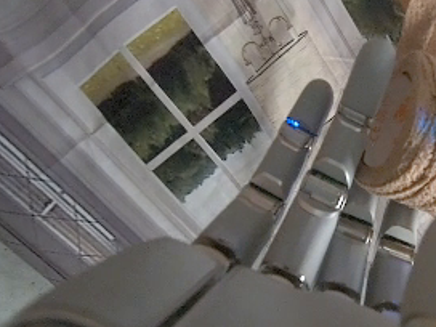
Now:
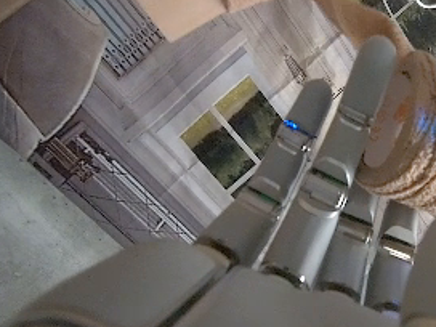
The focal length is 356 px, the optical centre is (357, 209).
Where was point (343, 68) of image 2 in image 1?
[306, 5]
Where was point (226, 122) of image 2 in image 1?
[145, 71]
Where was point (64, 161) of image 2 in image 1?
out of view
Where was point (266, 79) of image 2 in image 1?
[201, 14]
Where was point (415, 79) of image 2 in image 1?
moved
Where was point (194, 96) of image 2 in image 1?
[98, 31]
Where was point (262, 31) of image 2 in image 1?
out of view
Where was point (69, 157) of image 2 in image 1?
out of view
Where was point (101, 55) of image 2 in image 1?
out of view
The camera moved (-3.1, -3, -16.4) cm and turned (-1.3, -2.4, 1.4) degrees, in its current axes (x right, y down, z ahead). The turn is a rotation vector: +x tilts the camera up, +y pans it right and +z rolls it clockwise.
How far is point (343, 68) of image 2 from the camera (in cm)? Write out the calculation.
Same point in image 1: (306, 5)
Lens distortion: small, but non-square pixels can throw off triangulation
Depth by eye ≈ 64.8 cm
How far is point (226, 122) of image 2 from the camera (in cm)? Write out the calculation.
Same point in image 1: (145, 71)
Lens distortion: small, but non-square pixels can throw off triangulation
Depth by eye ≈ 65.5 cm
